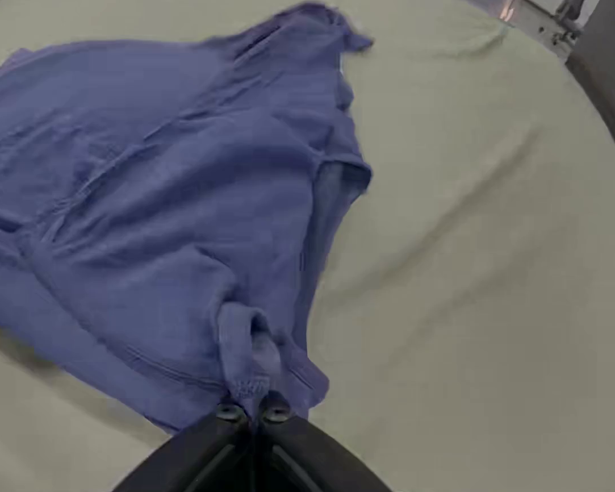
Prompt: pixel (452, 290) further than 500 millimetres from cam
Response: no

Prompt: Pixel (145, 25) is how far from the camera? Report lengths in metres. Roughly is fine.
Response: It's roughly 0.38 metres from the lens.

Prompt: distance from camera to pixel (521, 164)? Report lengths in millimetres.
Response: I'd say 366 millimetres.

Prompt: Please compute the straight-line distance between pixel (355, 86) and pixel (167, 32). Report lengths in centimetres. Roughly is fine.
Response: 28 centimetres or so.

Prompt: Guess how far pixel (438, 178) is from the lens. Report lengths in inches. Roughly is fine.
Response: Looks like 12 inches.

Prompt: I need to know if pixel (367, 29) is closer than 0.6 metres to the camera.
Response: yes

